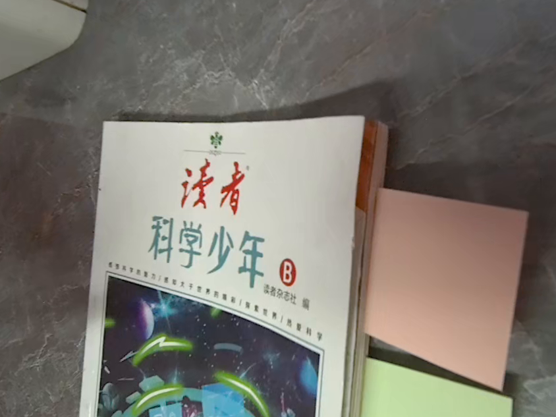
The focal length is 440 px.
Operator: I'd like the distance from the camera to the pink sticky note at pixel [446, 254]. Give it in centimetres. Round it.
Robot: 15 cm.
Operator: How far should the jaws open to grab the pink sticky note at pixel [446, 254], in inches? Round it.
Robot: 2 in.
